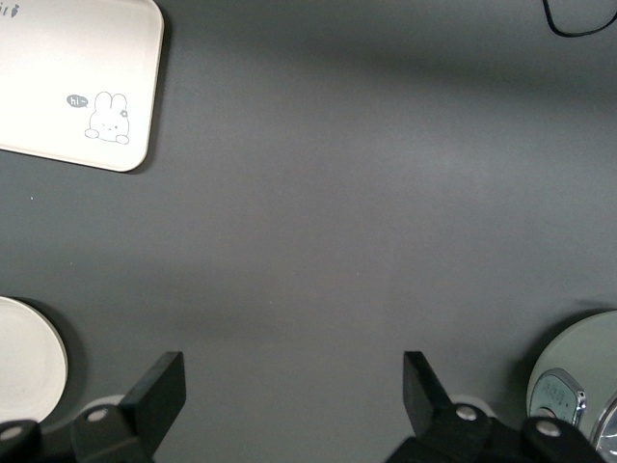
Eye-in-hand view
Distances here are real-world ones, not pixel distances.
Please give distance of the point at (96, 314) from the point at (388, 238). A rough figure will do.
421mm
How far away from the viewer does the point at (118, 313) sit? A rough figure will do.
521mm
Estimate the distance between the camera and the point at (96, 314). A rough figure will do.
523mm
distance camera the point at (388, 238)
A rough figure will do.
499mm
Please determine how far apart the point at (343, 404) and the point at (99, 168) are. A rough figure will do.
468mm
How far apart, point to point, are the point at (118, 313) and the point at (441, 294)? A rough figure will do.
449mm
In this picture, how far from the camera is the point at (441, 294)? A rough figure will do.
506mm
